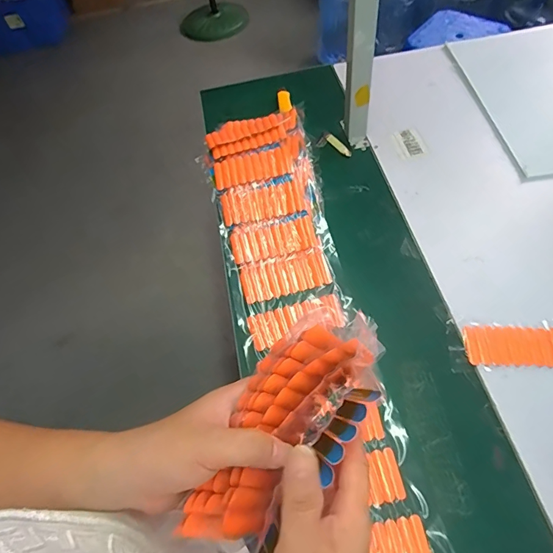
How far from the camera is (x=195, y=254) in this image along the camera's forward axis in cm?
187.5

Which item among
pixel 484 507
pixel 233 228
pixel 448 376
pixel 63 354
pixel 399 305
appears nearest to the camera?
pixel 484 507

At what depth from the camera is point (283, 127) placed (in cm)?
85.0

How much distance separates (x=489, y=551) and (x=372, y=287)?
1.271 ft

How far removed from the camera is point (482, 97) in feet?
3.13

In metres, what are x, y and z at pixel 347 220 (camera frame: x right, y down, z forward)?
(0.137, -0.109, 0.795)

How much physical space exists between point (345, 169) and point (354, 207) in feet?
0.35

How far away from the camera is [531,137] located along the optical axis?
0.87 metres

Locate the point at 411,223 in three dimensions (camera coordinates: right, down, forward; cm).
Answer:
(26.1, -10.2, 79.2)

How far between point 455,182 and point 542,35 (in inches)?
24.27

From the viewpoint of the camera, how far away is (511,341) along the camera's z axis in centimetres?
62.7

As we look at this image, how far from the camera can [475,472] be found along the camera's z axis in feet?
1.77

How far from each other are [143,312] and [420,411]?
5.129ft

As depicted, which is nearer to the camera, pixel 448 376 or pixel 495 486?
pixel 495 486

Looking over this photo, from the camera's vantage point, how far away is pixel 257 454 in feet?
0.89

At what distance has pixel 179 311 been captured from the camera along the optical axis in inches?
75.34

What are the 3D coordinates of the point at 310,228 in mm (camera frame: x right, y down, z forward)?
(64, -90, 773)

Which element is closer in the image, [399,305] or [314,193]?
[399,305]

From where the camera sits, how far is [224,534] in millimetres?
283

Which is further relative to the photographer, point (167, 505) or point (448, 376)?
point (448, 376)

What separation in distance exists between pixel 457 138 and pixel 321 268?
437mm

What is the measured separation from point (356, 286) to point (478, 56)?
2.538 feet

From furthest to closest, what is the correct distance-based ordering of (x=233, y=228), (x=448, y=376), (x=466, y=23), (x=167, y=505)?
(x=466, y=23)
(x=233, y=228)
(x=448, y=376)
(x=167, y=505)
